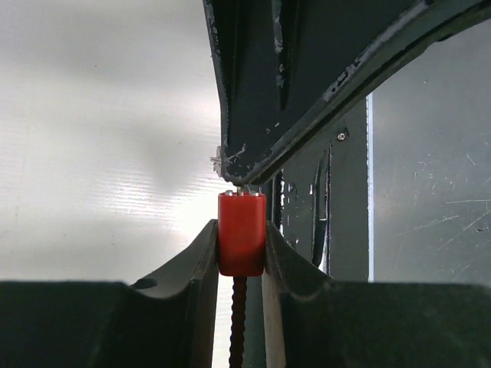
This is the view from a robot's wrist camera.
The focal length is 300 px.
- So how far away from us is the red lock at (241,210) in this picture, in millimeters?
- It's about 110 mm away.
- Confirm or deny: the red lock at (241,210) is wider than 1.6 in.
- Nope.
